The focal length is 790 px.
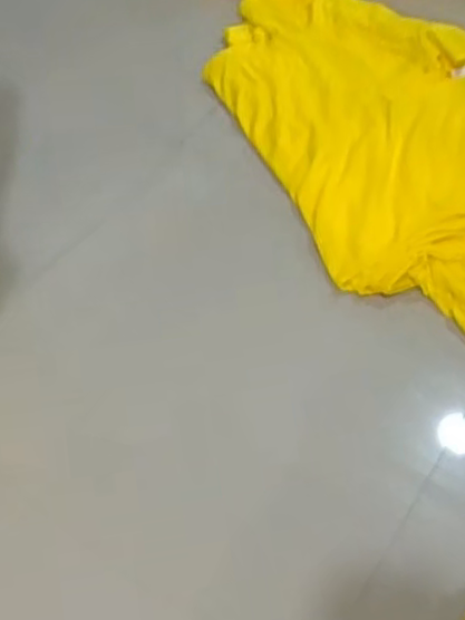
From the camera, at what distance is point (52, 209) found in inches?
47.08

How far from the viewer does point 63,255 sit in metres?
1.124

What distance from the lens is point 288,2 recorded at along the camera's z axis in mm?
1439

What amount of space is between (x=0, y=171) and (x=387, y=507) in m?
0.771

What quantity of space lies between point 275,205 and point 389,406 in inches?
13.68

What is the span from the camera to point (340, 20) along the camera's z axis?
137.3 centimetres

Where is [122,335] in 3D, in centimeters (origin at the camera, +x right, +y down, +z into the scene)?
(-14.0, 3.3, 101.6)

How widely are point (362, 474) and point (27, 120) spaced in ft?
2.622

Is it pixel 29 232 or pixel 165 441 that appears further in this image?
pixel 29 232

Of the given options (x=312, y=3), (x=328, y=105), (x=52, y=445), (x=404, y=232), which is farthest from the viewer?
(x=312, y=3)

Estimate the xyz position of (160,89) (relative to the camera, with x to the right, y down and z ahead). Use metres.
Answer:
(-0.118, -0.362, 1.353)

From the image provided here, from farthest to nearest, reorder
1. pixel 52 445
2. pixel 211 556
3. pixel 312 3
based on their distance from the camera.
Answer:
pixel 312 3
pixel 52 445
pixel 211 556

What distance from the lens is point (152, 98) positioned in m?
1.342

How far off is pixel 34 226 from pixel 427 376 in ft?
1.954

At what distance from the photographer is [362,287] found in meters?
1.089

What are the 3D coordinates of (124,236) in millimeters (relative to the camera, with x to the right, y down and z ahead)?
(-153, -102, 1145)

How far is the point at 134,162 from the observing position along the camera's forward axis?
126.1 cm

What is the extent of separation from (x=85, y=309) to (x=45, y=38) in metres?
0.651

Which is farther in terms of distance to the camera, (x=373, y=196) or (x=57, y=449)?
(x=373, y=196)

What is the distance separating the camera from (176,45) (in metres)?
1.427

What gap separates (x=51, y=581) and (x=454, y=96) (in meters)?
0.916

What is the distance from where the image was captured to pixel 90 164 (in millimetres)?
1264

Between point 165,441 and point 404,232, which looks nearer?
point 165,441
